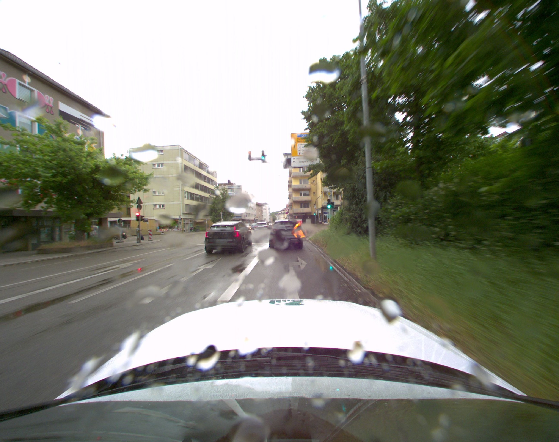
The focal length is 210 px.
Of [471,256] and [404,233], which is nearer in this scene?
[471,256]

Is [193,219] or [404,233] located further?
[193,219]

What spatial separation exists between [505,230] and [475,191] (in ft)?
3.99

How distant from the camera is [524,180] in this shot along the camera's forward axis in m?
3.49

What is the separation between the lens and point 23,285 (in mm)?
5462

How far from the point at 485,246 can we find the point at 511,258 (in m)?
0.46

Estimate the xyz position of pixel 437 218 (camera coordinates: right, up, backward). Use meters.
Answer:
(3.86, 0.03, -5.24)

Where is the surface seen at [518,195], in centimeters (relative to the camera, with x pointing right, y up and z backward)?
(397, 41, -353)

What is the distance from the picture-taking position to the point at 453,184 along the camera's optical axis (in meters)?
4.81

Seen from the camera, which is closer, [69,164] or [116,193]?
[69,164]

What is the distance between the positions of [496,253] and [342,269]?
3.31 m

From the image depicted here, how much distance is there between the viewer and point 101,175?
43.8 ft

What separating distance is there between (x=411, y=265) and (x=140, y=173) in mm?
22528

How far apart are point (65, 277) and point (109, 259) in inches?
129

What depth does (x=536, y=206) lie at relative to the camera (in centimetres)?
334

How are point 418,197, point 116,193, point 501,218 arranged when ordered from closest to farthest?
point 501,218 < point 418,197 < point 116,193

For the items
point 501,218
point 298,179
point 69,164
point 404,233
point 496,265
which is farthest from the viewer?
point 298,179

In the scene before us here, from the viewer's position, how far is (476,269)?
334 centimetres

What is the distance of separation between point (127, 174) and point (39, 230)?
501 inches

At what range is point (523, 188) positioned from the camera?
341 cm

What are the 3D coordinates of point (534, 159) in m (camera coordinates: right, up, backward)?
(3.48, 0.82, -2.90)

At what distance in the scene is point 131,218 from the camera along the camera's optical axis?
46.2 m

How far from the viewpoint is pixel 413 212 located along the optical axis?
231 inches
